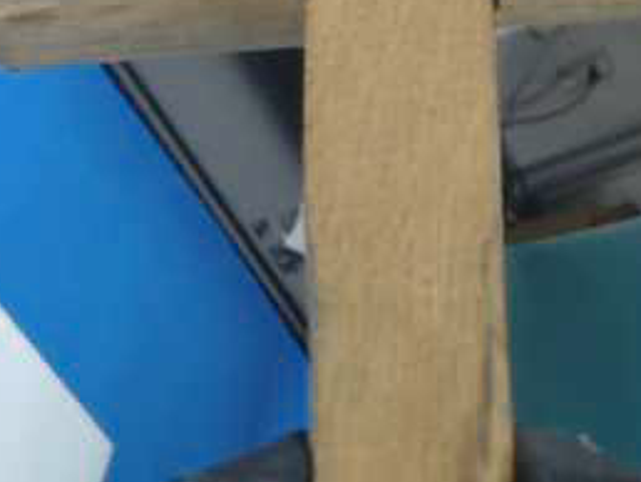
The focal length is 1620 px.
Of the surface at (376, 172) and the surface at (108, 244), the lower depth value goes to the surface at (376, 172).
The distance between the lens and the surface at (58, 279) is 55 cm.
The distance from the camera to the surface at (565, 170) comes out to 174 cm.
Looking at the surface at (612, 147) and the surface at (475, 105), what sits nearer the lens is the surface at (475, 105).
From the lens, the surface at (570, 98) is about 169 cm away.
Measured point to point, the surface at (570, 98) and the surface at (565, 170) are 9 cm apart.
